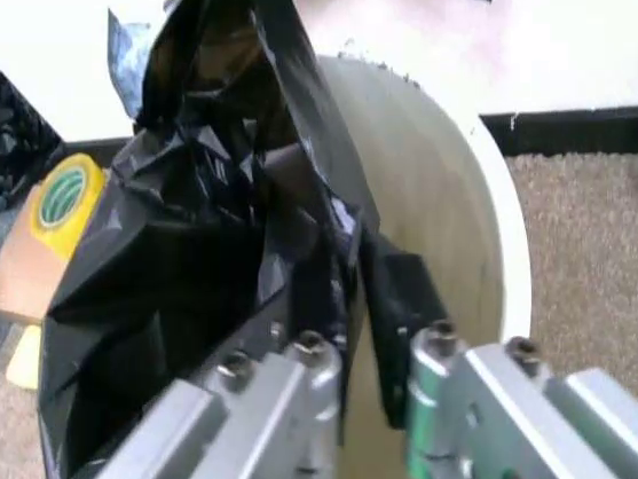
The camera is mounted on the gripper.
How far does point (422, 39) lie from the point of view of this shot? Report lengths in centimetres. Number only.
41.2
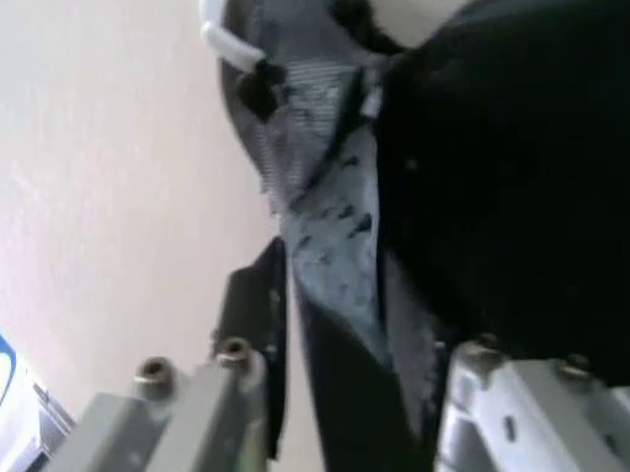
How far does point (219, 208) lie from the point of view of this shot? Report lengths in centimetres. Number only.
24.3
